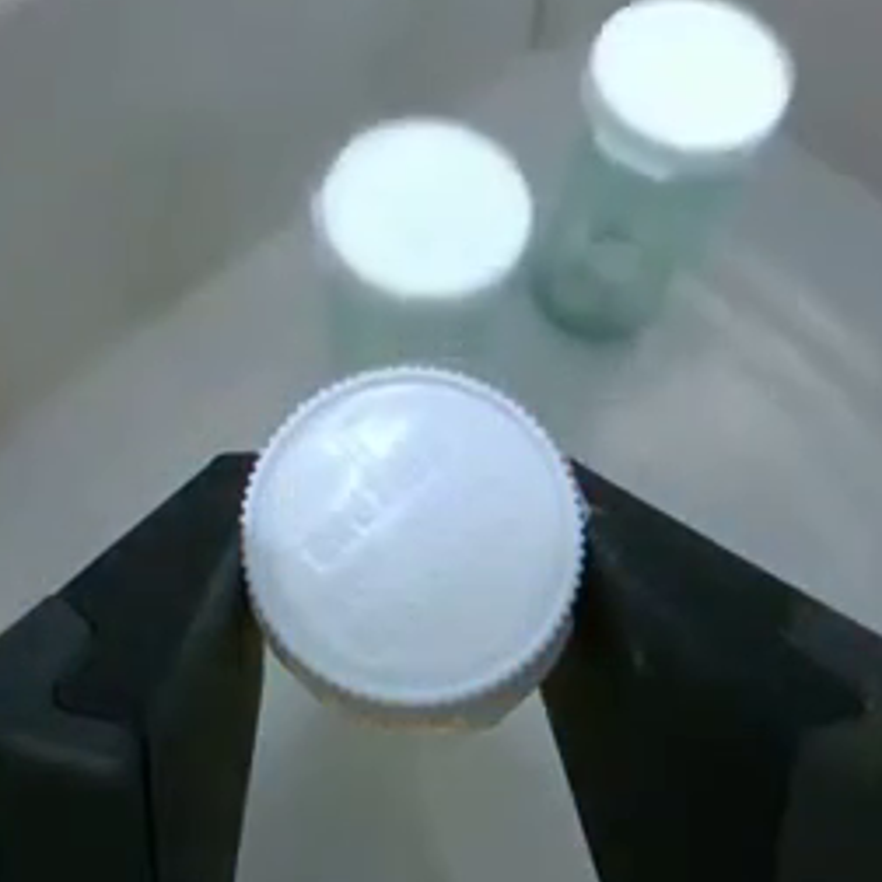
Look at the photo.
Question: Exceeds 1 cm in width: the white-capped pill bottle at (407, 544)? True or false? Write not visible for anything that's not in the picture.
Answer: true

